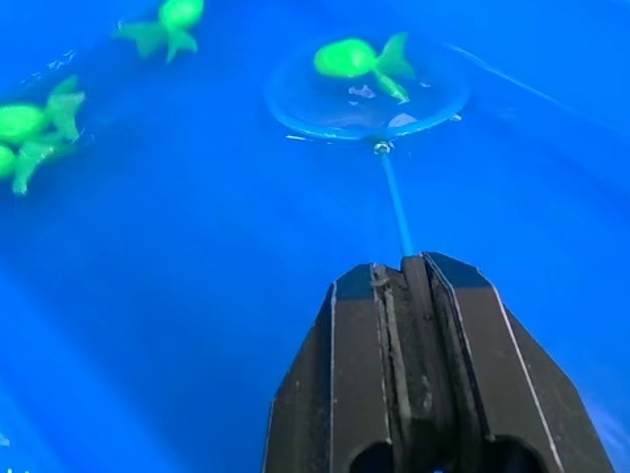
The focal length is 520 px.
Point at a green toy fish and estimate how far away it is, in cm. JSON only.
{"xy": [344, 58], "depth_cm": 19.6}
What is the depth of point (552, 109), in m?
0.185
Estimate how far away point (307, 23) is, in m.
0.218
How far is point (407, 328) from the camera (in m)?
0.072
